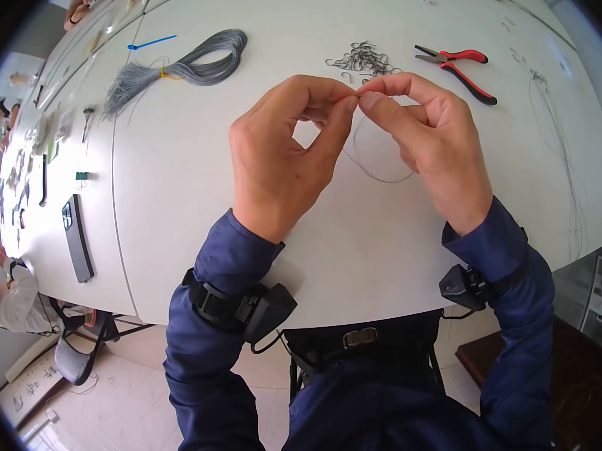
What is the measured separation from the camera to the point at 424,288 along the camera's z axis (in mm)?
226

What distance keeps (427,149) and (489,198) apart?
0.064 m

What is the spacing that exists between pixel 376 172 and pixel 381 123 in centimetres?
8.2

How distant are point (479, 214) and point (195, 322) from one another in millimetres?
259

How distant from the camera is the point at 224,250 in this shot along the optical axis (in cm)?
17.5

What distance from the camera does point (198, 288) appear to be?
0.185 metres

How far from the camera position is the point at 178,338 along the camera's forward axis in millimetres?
193

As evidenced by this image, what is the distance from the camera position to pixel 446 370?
0.988m

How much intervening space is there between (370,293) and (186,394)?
24.7 cm

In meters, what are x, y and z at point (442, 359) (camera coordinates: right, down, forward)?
(0.820, 0.773, 0.982)

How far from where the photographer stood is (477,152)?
0.399 ft

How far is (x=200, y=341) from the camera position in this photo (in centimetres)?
19.0

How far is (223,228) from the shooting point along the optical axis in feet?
0.585

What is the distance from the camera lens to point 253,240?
0.170 m

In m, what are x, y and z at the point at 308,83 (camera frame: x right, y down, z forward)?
(0.004, -0.085, 0.118)

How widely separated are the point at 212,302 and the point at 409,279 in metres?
0.202

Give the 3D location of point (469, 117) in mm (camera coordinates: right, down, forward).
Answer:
(119, -81, 120)
